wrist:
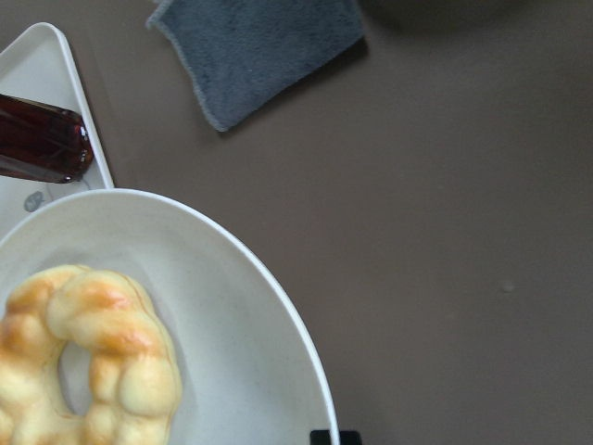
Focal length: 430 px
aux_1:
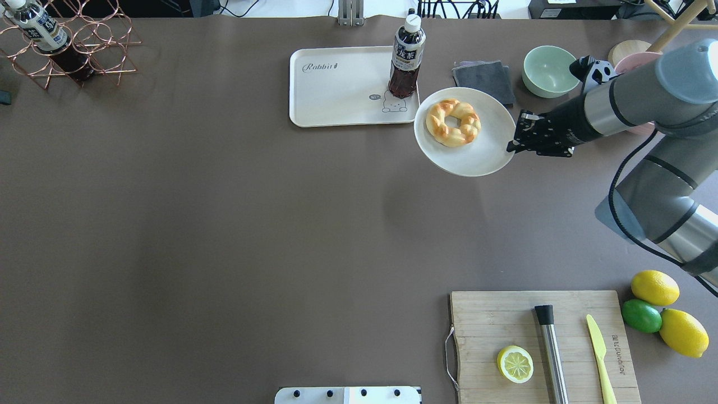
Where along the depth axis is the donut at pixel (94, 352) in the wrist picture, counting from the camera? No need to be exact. Roughly 0.17 meters from the viewpoint.
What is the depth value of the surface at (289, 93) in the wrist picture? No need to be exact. 0.30 meters or so.
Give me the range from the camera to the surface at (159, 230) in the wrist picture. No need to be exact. About 0.18 meters.
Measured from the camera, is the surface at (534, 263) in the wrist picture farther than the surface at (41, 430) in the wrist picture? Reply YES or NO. YES
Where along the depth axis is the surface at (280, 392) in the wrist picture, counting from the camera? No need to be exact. It's about 0.16 meters away.
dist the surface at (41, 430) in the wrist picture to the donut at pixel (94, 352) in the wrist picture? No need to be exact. Around 0.04 meters.
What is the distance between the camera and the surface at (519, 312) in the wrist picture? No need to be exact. The camera is 0.24 meters from the surface at (519, 312) in the wrist picture.
